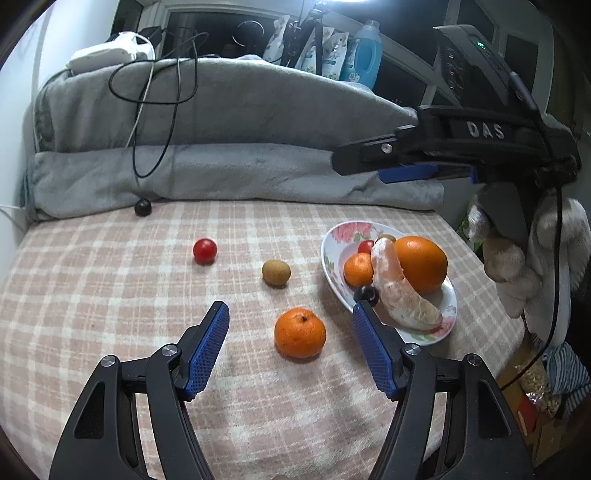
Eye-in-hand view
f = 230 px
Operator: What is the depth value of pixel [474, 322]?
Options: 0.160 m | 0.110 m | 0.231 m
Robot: 0.231 m
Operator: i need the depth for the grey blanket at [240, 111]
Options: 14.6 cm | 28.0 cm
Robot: 28.0 cm
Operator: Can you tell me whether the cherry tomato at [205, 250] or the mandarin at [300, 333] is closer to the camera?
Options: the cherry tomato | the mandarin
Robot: the mandarin
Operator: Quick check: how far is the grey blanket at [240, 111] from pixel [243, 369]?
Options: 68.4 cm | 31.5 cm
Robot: 31.5 cm
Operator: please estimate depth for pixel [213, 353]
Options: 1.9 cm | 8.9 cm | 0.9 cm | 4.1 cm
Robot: 8.9 cm
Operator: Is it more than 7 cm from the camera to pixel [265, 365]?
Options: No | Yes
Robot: Yes
